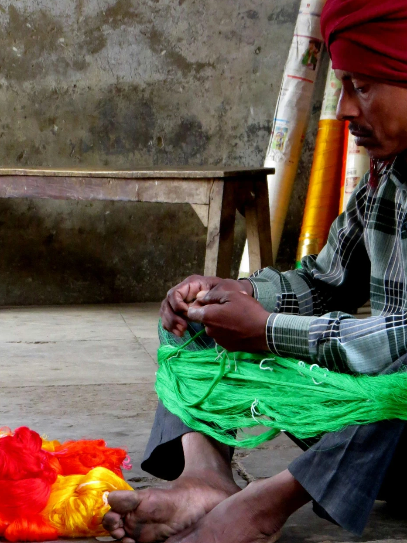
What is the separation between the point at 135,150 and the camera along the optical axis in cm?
624

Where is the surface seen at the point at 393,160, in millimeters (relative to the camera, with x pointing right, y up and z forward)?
(369, 214, 1927)

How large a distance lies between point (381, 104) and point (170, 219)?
4.56m

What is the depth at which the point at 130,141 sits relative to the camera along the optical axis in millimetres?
6236

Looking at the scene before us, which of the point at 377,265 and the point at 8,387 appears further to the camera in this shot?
the point at 8,387

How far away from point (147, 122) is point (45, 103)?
638 millimetres

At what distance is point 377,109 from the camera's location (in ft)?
5.95

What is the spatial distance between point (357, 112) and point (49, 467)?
894 millimetres

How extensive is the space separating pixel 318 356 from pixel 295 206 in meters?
4.59

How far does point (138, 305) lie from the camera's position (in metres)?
6.14

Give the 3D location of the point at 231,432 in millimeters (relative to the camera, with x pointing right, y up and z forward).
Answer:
(57, -326, 1976)

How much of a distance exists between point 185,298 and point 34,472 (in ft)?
1.45

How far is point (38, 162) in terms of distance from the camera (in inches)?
243

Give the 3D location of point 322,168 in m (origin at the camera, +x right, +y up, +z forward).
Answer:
(0.69, 0.60, 5.79)

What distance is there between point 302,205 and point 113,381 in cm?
303

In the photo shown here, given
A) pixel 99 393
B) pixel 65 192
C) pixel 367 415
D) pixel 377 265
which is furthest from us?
pixel 65 192

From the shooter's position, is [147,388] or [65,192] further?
[65,192]

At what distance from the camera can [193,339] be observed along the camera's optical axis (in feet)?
6.59

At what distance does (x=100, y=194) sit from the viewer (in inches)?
209

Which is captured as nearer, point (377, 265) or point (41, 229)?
point (377, 265)

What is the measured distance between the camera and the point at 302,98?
5891mm

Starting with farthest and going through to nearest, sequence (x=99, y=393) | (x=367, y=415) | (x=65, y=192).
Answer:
(x=65, y=192), (x=99, y=393), (x=367, y=415)

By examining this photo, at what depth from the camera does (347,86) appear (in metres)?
1.86
